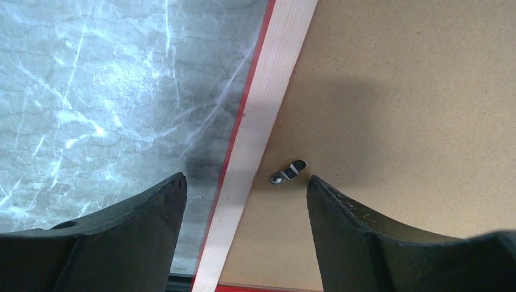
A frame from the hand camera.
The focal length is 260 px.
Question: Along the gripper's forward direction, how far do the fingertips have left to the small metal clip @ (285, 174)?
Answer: 0.7 cm

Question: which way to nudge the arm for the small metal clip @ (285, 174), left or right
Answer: right

